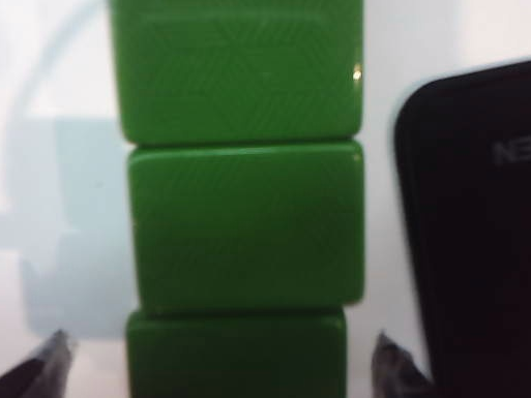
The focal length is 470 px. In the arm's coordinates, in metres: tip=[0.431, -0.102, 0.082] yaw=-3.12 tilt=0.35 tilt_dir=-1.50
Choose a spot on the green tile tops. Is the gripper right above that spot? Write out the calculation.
Green tile tops: pixel (239, 226)
Where the gripper would land: (217, 352)
Gap right in the image ≈ 0.004 m
Gap up in the image ≈ 0.027 m
Image right, in the arm's axes = (cos(yaw), sin(yaw)) = (cos(-3.12), sin(-3.12)) = (-1.000, -0.022)
Image up, in the arm's axes = (-sin(yaw), cos(yaw)) = (0.022, -1.000)
Move = gap right × image right + gap up × image up = 0.004 × (-1.000, -0.022) + 0.027 × (0.022, -1.000) = (-0.003, -0.027) m
New position = tip + move = (0.431, -0.102) + (-0.003, -0.027) = (0.428, -0.129) m
Distance to move = √((-0.003)² + (-0.027)²) = 0.027 m
Lined up (within 0.02 m)? 0.027 ≥ 0.02, so no
